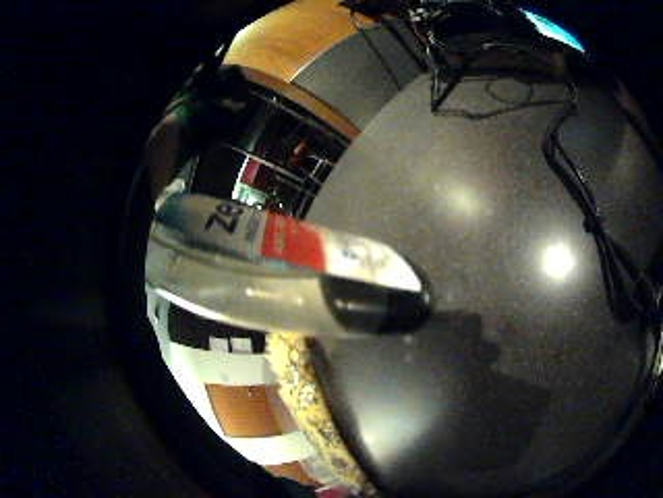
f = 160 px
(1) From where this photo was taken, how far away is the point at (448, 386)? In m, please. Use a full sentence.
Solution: The point at (448, 386) appears at a camera distance of 0.09m.
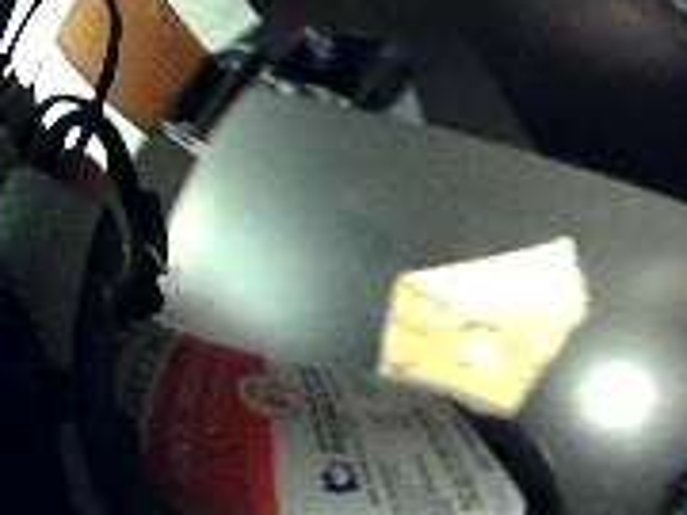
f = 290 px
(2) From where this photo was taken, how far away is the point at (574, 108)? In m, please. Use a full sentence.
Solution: The point at (574, 108) appears at a camera distance of 1.01m.
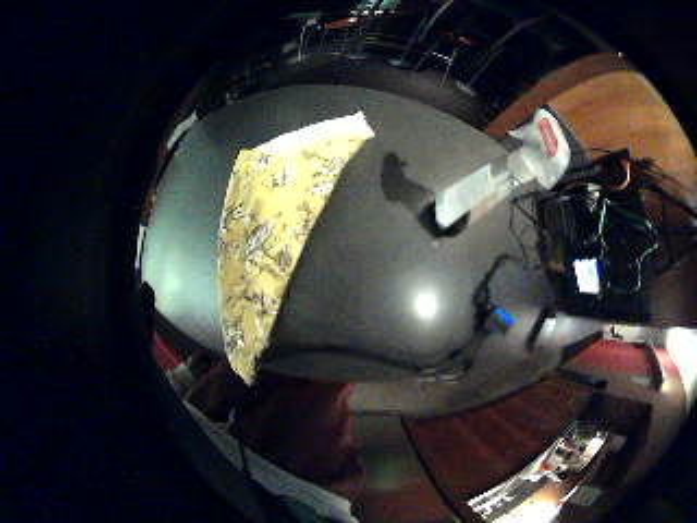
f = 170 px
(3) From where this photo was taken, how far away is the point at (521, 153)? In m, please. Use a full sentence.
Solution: The point at (521, 153) appears at a camera distance of 0.11m.
